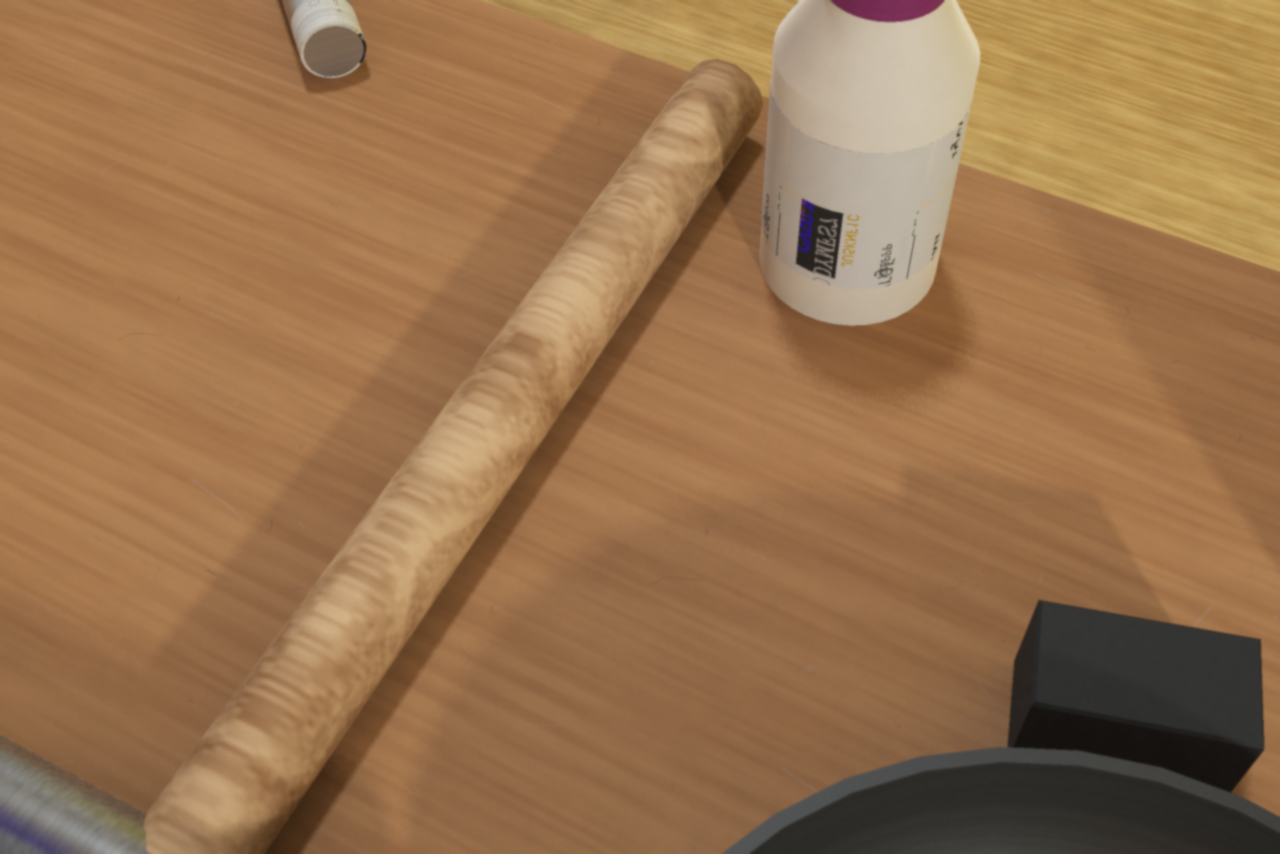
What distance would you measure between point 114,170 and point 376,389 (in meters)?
0.124

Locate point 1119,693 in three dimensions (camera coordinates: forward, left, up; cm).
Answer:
(30.1, -9.9, -5.5)

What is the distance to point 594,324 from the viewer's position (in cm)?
37.7

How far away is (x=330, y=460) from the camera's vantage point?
378 mm

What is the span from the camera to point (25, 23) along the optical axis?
48.7 cm

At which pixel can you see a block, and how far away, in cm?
(1139, 692), 30.1 cm

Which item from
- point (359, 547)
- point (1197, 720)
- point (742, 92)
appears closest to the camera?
point (1197, 720)

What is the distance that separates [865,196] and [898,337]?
0.052 metres

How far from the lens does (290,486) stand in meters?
0.373

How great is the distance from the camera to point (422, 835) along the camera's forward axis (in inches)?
12.51

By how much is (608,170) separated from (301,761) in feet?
0.681

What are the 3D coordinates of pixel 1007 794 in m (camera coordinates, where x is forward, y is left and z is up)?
(0.281, -0.071, -0.071)

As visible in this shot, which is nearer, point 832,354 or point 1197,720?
point 1197,720

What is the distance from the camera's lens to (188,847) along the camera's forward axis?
292 millimetres

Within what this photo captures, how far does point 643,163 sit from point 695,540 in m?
0.111

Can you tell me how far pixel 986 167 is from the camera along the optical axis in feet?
5.132

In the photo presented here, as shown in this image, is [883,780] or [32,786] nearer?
[883,780]

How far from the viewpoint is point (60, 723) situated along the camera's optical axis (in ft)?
1.100
